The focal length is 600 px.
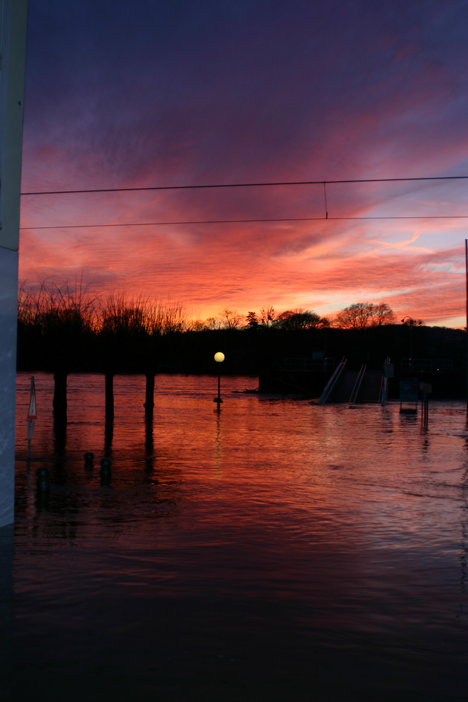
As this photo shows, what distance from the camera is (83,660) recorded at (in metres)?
4.10

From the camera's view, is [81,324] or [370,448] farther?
[81,324]

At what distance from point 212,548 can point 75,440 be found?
12.2 meters

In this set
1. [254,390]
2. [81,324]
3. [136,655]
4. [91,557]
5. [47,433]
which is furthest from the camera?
[254,390]

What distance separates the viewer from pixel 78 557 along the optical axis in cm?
647

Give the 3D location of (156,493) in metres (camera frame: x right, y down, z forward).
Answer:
(-1.33, 2.44, 10.32)

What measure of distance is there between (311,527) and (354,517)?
87 cm

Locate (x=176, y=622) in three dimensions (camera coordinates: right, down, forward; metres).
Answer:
(-0.46, 2.16, 4.77)

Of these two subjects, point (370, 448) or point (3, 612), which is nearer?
point (3, 612)

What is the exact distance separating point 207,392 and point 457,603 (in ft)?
199

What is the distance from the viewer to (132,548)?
270 inches

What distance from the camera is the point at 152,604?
5145 millimetres

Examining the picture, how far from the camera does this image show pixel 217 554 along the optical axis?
676 centimetres

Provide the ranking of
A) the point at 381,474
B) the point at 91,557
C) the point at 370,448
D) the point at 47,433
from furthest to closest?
the point at 47,433
the point at 370,448
the point at 381,474
the point at 91,557

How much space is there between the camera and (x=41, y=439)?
1827 cm

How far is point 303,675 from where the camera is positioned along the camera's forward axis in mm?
3990

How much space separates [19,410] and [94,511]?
23738mm

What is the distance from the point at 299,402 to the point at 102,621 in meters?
40.1

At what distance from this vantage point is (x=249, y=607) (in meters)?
5.14

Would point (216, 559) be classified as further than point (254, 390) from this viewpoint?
No

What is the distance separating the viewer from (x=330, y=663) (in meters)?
4.15

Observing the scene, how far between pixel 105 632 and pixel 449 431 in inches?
765

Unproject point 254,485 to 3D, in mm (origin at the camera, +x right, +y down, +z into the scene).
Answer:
(381, 2511, 11164)
